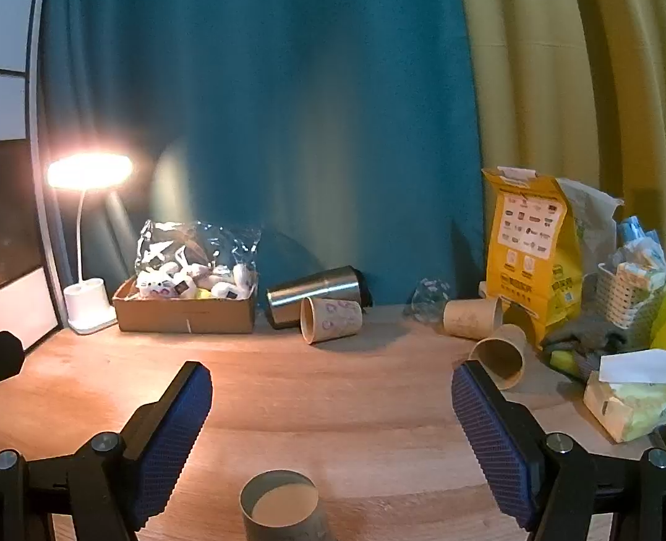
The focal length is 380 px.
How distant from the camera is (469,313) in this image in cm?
54.8

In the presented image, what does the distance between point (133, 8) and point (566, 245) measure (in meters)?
0.833

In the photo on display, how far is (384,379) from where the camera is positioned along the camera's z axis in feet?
1.600

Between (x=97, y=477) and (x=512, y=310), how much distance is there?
0.599 meters

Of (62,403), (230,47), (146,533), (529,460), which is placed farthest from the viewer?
(230,47)

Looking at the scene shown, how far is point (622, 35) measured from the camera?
0.445 m

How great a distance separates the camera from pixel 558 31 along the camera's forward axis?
506mm

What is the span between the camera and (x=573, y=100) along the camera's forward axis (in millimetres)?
561

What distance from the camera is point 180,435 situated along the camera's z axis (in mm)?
90

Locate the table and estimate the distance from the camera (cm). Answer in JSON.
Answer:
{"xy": [337, 402], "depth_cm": 44.6}

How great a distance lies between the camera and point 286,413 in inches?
16.78

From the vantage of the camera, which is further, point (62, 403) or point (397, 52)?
point (397, 52)

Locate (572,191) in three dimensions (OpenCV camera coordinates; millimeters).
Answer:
(396, -129, 533)

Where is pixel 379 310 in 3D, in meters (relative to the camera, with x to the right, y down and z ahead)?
(0.087, 0.075, 0.703)

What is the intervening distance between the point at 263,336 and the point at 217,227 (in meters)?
0.215

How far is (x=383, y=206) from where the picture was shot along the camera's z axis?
0.677 metres

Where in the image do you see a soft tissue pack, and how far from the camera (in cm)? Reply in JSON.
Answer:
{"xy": [637, 402], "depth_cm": 28.9}

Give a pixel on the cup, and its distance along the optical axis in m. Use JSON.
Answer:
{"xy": [289, 532], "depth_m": 0.194}

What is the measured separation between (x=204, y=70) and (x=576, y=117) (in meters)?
0.689

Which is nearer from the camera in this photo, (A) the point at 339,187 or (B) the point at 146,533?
(B) the point at 146,533
